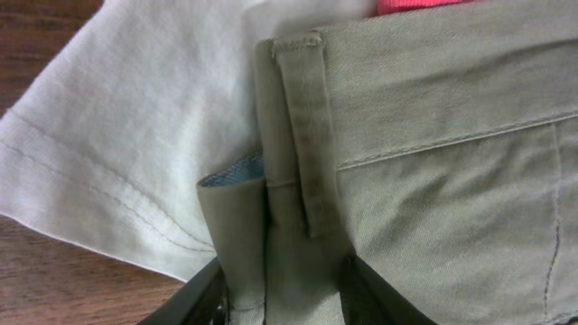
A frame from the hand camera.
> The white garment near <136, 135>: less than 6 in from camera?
Yes.
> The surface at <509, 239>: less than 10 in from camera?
Yes.
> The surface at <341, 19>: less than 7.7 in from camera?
Yes.
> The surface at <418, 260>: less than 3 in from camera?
No.
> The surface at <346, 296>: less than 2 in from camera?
No.
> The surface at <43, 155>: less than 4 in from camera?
Yes.
